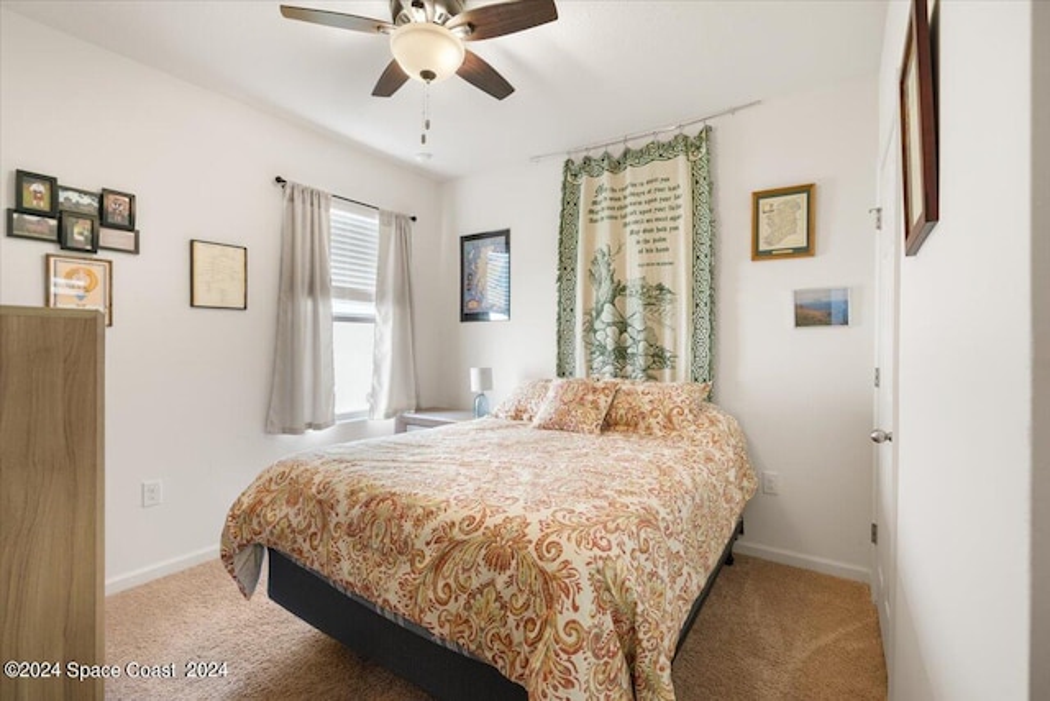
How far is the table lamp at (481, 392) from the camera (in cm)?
354.5
